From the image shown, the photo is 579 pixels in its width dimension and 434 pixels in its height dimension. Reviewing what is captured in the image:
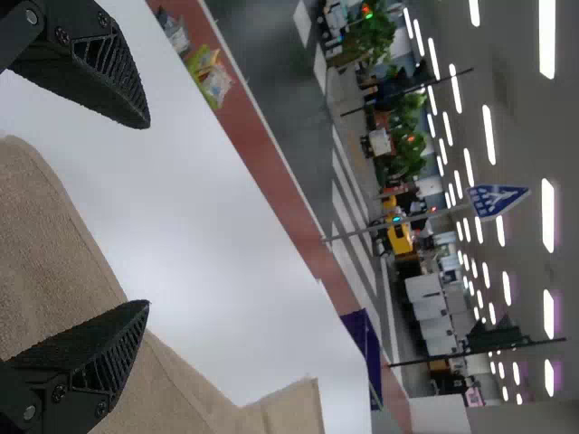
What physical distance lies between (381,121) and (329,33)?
3.270 m

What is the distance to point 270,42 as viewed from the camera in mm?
4189

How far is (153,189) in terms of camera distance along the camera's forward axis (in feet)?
1.268

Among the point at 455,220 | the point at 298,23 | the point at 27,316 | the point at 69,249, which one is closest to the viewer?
the point at 27,316

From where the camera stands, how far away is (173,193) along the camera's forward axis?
0.415 m

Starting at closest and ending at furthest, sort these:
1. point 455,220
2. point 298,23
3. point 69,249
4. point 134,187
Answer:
1. point 69,249
2. point 134,187
3. point 298,23
4. point 455,220

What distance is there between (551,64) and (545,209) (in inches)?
84.09

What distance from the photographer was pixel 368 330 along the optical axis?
2.594 meters

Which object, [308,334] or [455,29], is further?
[455,29]

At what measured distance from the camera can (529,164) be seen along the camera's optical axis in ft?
16.521

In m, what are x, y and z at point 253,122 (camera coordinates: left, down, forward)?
(0.296, -0.769, 2.999)

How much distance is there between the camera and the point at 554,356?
594.8cm

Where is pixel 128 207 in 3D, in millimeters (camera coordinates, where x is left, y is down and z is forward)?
(157, -6, 347)

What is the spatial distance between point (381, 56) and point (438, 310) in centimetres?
628.8

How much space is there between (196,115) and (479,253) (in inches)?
400.67

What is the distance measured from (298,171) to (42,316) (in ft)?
11.997

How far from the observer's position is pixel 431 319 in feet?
28.957

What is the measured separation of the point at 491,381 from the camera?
29.285ft

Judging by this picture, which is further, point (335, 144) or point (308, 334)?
point (335, 144)

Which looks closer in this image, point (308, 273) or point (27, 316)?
point (27, 316)

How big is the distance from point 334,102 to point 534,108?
3452 millimetres

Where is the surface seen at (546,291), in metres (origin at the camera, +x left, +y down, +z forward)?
(-4.300, 1.304, 5.862)

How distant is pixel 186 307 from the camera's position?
387 mm
